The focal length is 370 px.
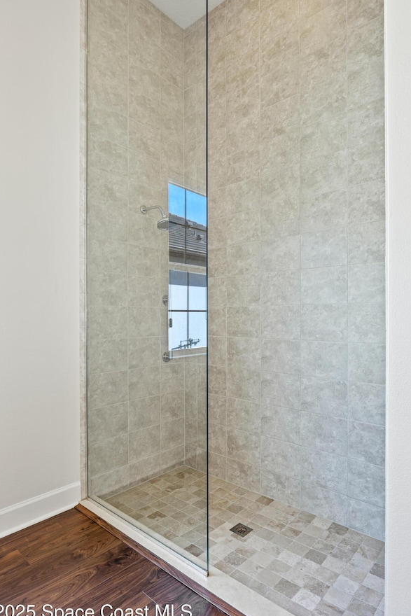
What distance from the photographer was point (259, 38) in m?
2.34

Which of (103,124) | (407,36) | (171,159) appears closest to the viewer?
(407,36)

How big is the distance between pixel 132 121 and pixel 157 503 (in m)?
1.96

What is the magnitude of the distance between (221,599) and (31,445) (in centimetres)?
118

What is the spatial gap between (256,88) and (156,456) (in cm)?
225

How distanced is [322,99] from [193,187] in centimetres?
104

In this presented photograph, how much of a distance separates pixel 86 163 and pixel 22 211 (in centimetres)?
52

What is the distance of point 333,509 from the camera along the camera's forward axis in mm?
2028

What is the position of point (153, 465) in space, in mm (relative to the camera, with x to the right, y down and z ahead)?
(-265, 805, 1905)

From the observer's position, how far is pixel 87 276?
2206 millimetres

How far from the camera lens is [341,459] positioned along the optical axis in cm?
200

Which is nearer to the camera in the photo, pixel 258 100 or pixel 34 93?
pixel 34 93

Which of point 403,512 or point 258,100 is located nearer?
point 403,512

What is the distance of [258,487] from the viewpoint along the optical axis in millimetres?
2349

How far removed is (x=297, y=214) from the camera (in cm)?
217

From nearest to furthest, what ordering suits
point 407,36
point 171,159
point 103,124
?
point 407,36 < point 171,159 < point 103,124

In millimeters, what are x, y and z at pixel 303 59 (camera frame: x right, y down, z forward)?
(559, -1417, 2130)

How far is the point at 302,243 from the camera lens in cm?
215

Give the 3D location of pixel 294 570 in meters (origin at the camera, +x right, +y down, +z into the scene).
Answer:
(0.39, 1.14, 1.63)

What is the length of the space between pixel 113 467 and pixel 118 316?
2.76 ft

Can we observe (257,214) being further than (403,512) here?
Yes

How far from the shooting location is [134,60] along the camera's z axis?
1973 mm

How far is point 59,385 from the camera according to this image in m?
2.09
